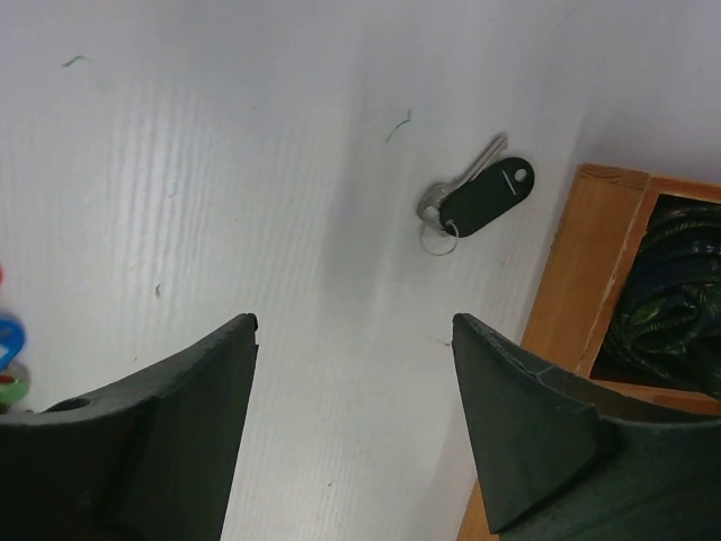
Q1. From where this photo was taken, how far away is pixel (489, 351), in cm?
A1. 10.7 cm

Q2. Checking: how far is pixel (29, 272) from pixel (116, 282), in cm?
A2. 3.9 cm

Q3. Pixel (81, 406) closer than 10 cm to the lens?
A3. yes

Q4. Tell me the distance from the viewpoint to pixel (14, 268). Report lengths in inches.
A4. 7.9 in

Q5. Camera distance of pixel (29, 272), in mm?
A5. 202 mm

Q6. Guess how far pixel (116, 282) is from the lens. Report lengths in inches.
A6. 8.1 in

